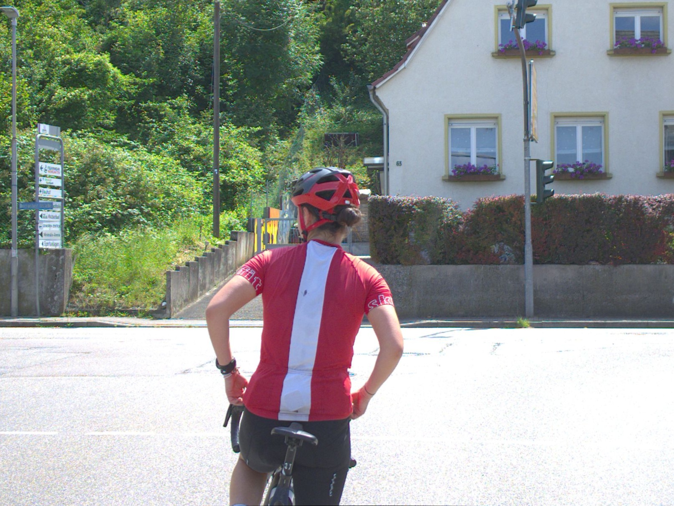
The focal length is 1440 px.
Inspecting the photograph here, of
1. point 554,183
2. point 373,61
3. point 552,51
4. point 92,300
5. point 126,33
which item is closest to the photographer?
point 554,183

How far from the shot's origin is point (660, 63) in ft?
113

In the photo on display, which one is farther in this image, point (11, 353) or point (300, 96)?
point (300, 96)

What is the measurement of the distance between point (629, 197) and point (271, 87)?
2751 centimetres

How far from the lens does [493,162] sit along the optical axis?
38.7 metres

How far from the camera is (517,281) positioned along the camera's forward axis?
29554 mm

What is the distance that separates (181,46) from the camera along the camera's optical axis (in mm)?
53993

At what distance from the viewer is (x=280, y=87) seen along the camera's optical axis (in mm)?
54848

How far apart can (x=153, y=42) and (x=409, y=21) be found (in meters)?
10.6

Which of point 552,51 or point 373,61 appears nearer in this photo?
point 552,51

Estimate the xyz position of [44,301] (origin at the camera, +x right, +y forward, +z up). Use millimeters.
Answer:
(-6261, 30954, -1026)

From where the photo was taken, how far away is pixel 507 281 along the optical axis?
29558 mm

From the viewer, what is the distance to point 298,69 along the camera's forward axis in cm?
5495

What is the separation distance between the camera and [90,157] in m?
35.9

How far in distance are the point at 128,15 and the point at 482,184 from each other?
2687 cm

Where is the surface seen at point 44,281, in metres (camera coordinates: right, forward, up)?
(-6.27, 30.97, -0.61)

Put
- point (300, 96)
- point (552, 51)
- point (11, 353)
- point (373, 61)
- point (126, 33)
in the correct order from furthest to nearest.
point (373, 61)
point (300, 96)
point (126, 33)
point (552, 51)
point (11, 353)

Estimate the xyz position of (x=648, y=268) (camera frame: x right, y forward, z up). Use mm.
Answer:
(6328, 29236, -306)

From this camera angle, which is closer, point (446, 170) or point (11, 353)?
point (11, 353)

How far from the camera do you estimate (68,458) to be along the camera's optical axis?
964 centimetres

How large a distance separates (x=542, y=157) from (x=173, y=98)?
22377mm

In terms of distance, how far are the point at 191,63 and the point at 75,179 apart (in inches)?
889

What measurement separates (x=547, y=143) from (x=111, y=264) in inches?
425
